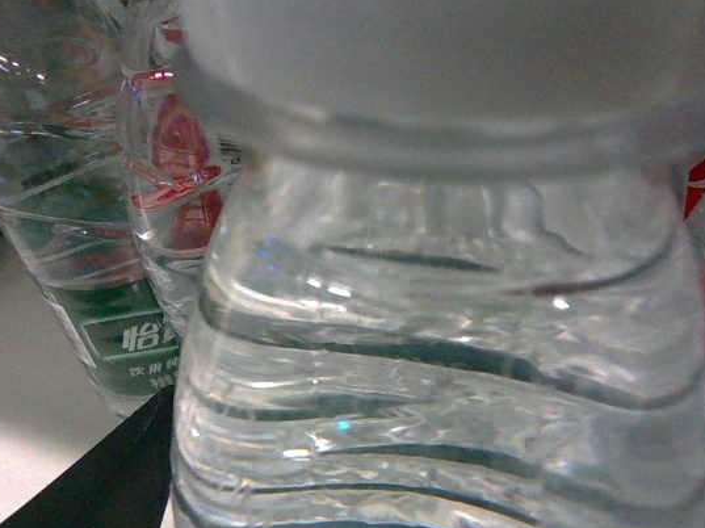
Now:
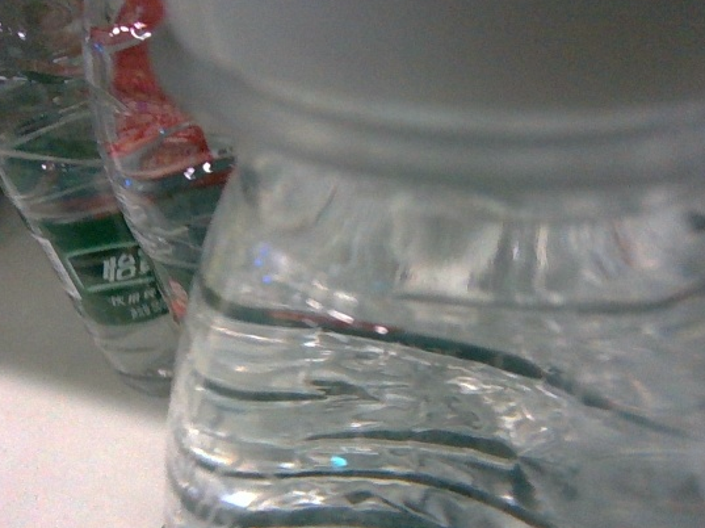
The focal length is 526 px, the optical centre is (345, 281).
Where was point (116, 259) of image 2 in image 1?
[137, 328]
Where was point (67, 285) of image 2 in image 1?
[81, 353]
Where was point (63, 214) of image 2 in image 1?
[81, 280]
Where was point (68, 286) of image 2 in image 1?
[83, 354]
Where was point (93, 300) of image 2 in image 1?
[110, 369]
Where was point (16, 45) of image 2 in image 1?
[34, 87]
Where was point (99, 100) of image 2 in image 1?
[130, 156]
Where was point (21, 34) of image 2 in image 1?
[41, 76]
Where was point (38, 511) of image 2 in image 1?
out of view
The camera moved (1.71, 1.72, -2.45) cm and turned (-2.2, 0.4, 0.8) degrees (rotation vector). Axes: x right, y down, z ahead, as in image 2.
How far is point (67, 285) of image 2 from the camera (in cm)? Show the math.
Match in image 1: (81, 353)
Lens distortion: small
With the camera's turn undone = (81, 353) rotated by (2.2, -0.4, -0.8) degrees = (79, 336)
Parallax in y = 336 - 285 = 51 px
Pixels from centre = 336 - 281 = 55 px
Depth = (focal length * move down - pixels from centre * move ahead) / parallax = (526 * 1.72 - 55 * (-2.45)) / 51 = (904.72 - (-134.75)) / 51 = 1039.47 / 51 = 20.4 cm
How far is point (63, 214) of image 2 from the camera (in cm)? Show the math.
Match in image 1: (81, 280)
Lens distortion: small
With the camera's turn undone = (81, 280) rotated by (2.2, -0.4, -0.8) degrees = (76, 263)
Parallax in y = 263 - 214 = 49 px
Pixels from centre = 263 - 281 = -18 px
Depth = (focal length * move down - pixels from centre * move ahead) / parallax = (526 * 1.72 - (-18) * (-2.45)) / 49 = (904.72 - 44.1) / 49 = 860.62 / 49 = 17.6 cm
